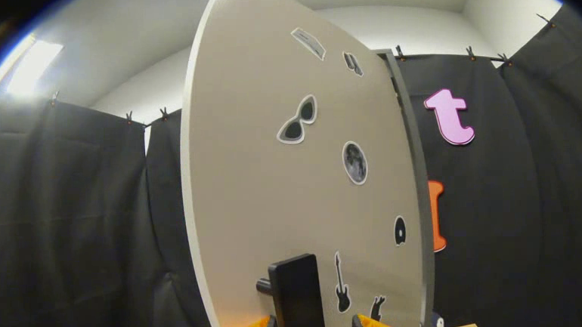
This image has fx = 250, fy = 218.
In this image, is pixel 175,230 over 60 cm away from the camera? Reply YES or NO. YES
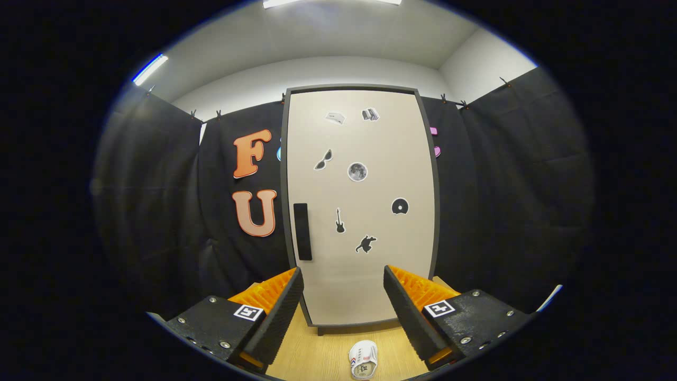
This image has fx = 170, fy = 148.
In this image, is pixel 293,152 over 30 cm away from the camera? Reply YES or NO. YES
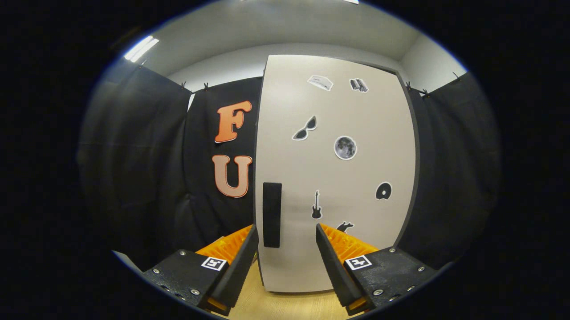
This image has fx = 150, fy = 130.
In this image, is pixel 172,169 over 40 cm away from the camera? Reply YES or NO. YES
